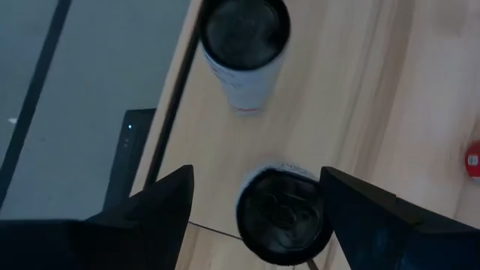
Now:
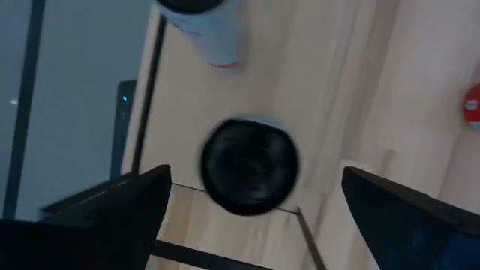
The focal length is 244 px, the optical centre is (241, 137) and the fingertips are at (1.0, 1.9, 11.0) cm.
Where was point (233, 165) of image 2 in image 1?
[271, 212]
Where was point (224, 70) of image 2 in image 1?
[243, 114]
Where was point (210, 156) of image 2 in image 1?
[247, 202]
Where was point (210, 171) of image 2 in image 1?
[245, 217]
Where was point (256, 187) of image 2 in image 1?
[291, 235]
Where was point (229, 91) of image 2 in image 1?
[247, 133]
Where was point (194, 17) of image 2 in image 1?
[242, 73]
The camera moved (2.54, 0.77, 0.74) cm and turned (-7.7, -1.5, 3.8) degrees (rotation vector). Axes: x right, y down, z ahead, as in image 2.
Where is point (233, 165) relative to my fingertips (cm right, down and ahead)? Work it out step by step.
In image 1: (271, 212)
Lens distortion: small
With the camera's turn undone = (271, 212) rotated by (7.7, 1.5, -3.8) degrees = (280, 175)
Disparity in x = 280 - 233 = 47 px
Pixels from centre = 280 - 241 = 39 px
Depth = (focal length · move right - pixels from centre · move ahead) / disparity = (244 · 2.54 - 39 · 0.74) / 47 = (619.76 - 28.86) / 47 = 590.9 / 47 = 12.6 cm
Right of the camera = (x - centre x) · depth / focal length = (233 - 241) · 12.6 / 244 = -0.4 cm
Down from the camera = (y - centre y) · depth / focal length = (165 - 137) · 12.6 / 244 = 1.4 cm
From the fingertips = (right, down, depth) - fingertips = (-0.4, 1.4, 12.6) - (1.0, 1.9, 11.0) = (-1.4, -0.5, 1.6) cm
Between the fingers? no
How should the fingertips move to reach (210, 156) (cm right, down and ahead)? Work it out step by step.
In image 1: (247, 202)
Lens distortion: small
With the camera's turn undone = (247, 202) rotated by (7.7, 1.5, -3.8) degrees = (256, 167)
Disparity in x = 256 - 210 = 46 px
Pixels from centre = 256 - 241 = 15 px
Depth = (focal length · move right - pixels from centre · move ahead) / disparity = (244 · 2.54 - 15 · 0.74) / 46 = (619.76 - 11.1) / 46 = 608.66 / 46 = 13.2 cm
Right of the camera = (x - centre x) · depth / focal length = (210 - 241) · 13.2 / 244 = -1.7 cm
Down from the camera = (y - centre y) · depth / focal length = (156 - 137) · 13.2 / 244 = 1.0 cm
From the fingertips = (right, down, depth) - fingertips = (-1.7, 1.0, 13.2) - (1.0, 1.9, 11.0) = (-2.7, -0.9, 2.2) cm
Between the fingers? no
